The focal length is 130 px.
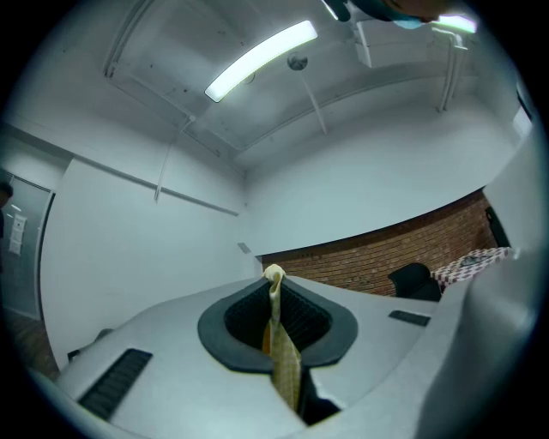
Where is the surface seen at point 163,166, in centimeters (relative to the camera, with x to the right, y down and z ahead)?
(-118.3, -54.4, 111.1)

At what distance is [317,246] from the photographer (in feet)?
5.11

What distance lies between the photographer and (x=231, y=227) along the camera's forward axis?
1814 millimetres

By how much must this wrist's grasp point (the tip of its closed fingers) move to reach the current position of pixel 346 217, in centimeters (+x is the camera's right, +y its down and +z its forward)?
(81.1, -4.6, 122.0)

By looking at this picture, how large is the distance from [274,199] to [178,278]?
1.53m

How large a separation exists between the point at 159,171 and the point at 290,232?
1.68m

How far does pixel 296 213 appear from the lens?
166.6 centimetres

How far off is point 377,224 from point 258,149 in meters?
1.93

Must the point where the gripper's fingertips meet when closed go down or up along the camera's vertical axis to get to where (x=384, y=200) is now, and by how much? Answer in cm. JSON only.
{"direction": "up", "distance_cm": 23.2}

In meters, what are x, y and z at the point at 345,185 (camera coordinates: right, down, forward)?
(0.865, -0.371, 1.403)

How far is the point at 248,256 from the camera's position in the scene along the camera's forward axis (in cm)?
185.9

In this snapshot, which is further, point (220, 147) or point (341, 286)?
point (220, 147)

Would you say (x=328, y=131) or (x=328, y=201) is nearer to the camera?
(x=328, y=201)

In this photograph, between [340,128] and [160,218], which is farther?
[340,128]

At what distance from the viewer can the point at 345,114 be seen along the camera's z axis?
1407 mm

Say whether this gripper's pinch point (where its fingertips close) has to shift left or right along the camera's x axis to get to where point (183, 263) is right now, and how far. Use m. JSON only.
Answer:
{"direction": "left", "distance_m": 0.893}

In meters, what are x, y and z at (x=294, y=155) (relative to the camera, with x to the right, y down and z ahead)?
(0.344, -0.949, 1.885)

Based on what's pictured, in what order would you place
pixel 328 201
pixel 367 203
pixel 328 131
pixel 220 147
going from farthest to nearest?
pixel 220 147 > pixel 328 131 > pixel 328 201 > pixel 367 203

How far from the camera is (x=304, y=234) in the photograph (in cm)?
154.7

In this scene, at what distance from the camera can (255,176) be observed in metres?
2.23

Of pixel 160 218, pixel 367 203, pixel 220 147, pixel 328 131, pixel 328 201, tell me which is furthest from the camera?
pixel 220 147

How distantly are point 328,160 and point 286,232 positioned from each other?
112.0 cm

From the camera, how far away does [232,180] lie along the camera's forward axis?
2.03 meters

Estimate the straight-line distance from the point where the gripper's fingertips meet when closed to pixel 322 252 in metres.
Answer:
1.57

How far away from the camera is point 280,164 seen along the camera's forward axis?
1.99 m

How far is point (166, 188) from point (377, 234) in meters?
2.32

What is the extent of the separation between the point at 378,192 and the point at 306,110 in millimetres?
1410
